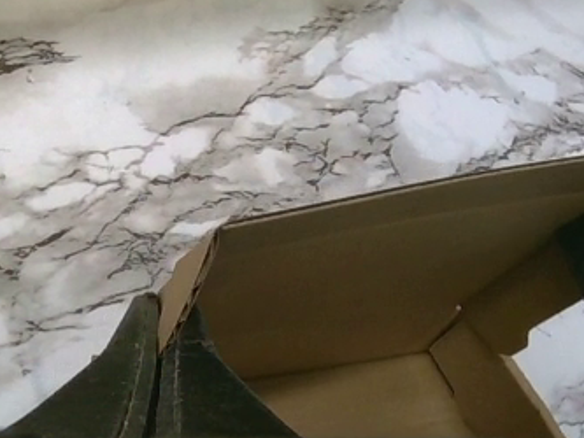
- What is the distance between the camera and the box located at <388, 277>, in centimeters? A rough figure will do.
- Estimated at 19 centimeters.
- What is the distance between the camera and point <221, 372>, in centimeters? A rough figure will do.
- Estimated at 10 centimeters.
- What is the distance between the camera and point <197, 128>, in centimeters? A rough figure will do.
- Estimated at 27 centimeters.
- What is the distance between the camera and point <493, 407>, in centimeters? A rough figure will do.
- Estimated at 24 centimeters.
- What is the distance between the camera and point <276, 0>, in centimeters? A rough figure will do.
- Estimated at 32 centimeters.
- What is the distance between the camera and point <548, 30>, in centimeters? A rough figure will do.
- Estimated at 39 centimeters.
